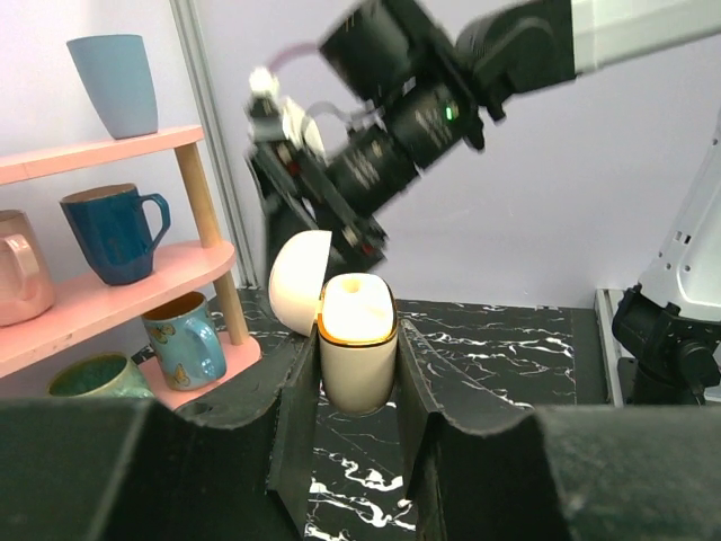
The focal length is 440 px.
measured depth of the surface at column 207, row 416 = 7 cm
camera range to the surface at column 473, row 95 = 30 cm
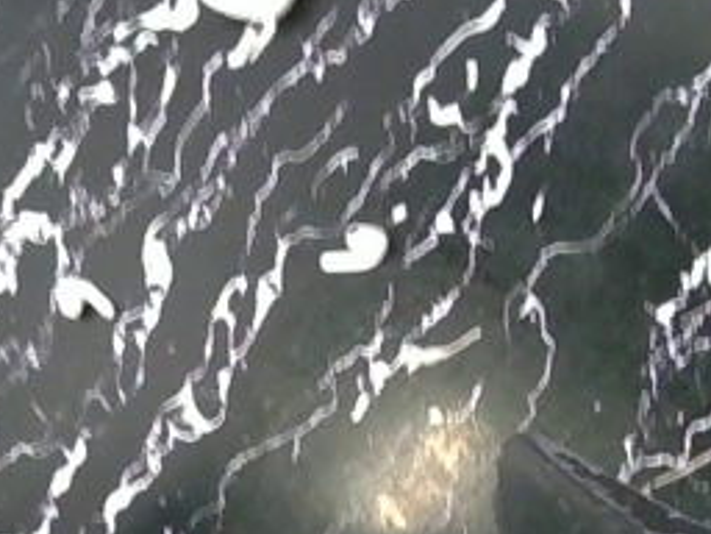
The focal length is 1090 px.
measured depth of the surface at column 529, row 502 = 13 cm
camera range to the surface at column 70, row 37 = 58 cm
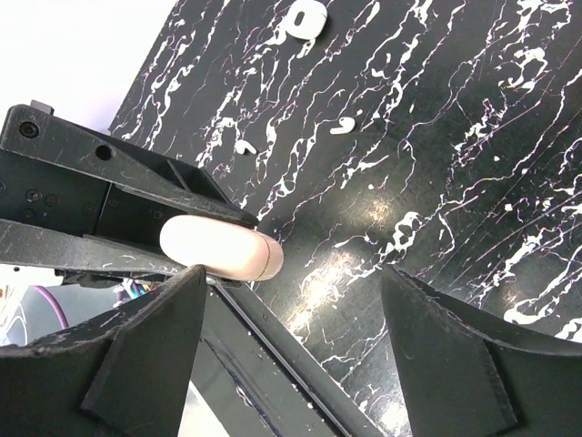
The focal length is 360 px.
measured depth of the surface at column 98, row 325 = 8 cm
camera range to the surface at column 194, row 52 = 56 cm
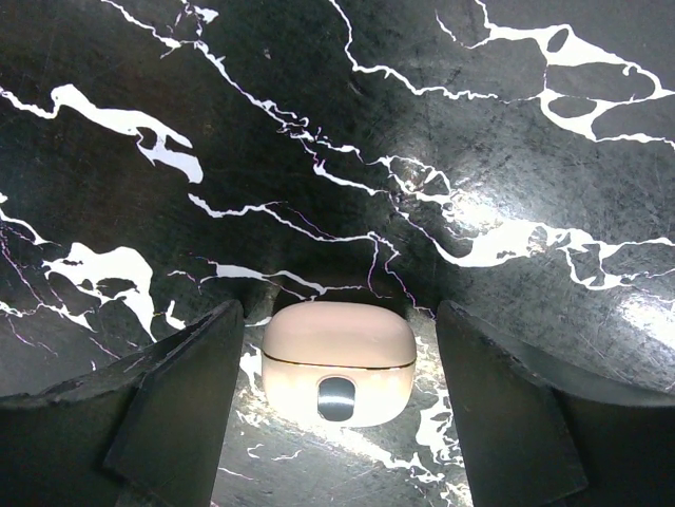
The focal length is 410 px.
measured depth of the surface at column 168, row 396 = 9 cm
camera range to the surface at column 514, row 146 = 13 cm
